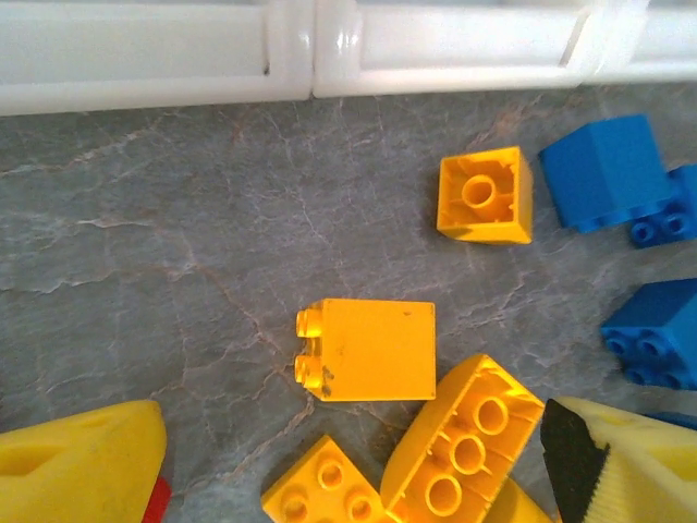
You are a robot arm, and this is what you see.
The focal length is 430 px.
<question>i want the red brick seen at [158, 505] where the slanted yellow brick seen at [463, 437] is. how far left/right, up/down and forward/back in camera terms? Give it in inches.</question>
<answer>Right: 3.9 inches, then up: 0.5 inches, then forward: 0.7 inches</answer>
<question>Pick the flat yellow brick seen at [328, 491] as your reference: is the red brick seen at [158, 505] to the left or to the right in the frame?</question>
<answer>Left</answer>
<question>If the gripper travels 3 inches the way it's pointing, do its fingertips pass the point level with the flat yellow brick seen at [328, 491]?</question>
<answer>Yes</answer>
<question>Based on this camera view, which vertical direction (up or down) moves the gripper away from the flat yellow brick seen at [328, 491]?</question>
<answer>Up</answer>
